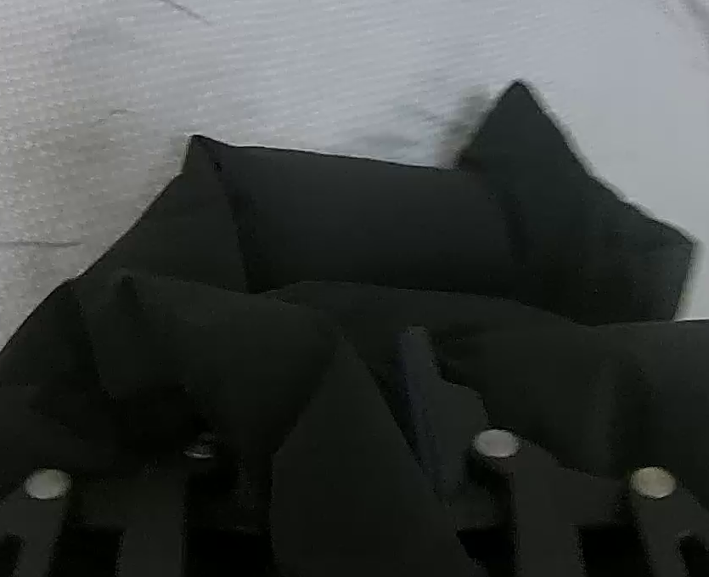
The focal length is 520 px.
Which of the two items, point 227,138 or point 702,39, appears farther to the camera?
point 702,39

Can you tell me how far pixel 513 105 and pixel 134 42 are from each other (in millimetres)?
178

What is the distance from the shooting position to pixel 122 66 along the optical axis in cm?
18.4

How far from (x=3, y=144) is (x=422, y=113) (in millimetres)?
196

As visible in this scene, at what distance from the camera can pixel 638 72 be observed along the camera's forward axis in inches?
13.93

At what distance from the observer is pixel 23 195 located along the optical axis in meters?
0.168

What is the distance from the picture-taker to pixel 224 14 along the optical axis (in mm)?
200

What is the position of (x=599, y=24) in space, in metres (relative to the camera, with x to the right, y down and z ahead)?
(0.187, -0.192, 0.327)

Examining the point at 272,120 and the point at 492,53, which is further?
the point at 492,53

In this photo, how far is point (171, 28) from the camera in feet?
0.625

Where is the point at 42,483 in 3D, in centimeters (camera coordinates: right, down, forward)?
(-4.8, 3.3, 6.8)

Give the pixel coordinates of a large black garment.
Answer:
(420,238)

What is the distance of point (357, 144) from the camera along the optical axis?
0.238 meters

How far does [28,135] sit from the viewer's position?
16.8 centimetres

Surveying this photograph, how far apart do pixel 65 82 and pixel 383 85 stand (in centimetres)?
14.8

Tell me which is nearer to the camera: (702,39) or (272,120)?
(272,120)

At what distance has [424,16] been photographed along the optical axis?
0.251 m

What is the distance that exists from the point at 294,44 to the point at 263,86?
2.6 cm
